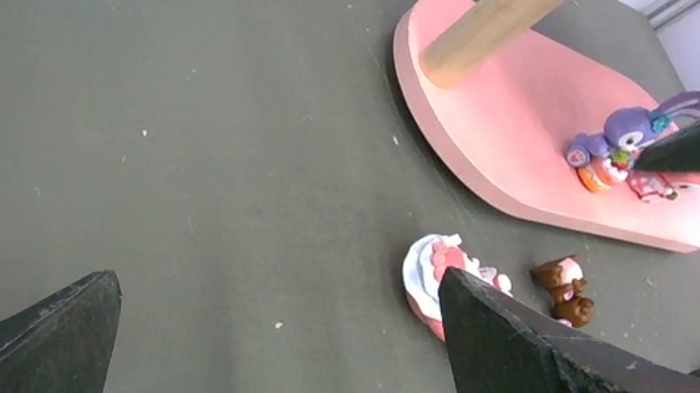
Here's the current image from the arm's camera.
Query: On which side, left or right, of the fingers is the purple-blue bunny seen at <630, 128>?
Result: Right
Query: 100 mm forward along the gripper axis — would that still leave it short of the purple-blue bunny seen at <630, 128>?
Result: Yes
